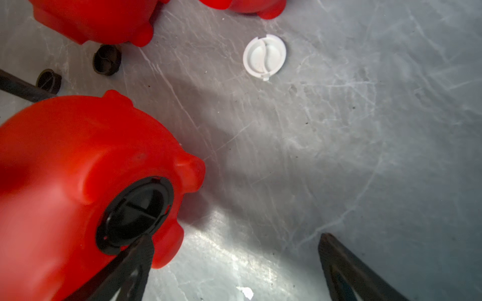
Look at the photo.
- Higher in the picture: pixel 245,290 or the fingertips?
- The fingertips
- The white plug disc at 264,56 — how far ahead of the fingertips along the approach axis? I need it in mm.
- 100mm
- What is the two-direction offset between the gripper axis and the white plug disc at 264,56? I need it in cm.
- Right: 2.3cm, then up: 8.8cm
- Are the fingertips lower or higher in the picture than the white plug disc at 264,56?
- Lower
